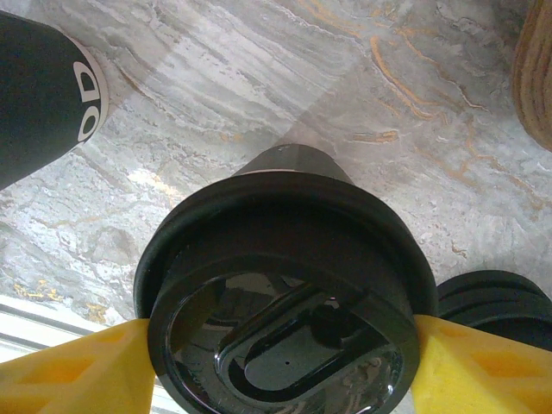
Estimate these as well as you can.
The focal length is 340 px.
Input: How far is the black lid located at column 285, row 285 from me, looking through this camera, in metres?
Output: 0.079
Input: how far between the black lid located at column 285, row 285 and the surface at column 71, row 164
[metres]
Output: 0.186
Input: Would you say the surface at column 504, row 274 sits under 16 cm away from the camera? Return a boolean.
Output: False
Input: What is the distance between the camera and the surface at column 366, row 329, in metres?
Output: 0.080
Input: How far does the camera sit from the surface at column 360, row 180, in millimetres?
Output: 196
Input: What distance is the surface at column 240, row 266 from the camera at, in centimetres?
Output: 7.2
